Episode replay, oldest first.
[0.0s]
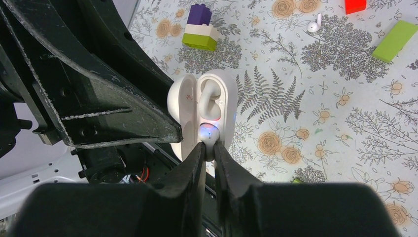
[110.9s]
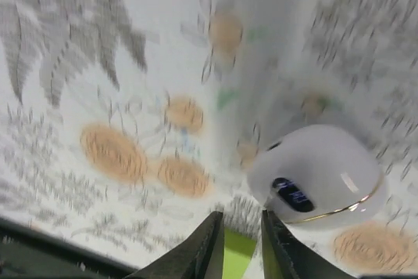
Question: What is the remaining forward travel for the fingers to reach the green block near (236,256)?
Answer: 6 mm

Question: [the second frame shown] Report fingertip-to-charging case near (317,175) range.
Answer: 41 mm

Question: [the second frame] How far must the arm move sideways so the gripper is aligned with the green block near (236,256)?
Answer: 3 mm left

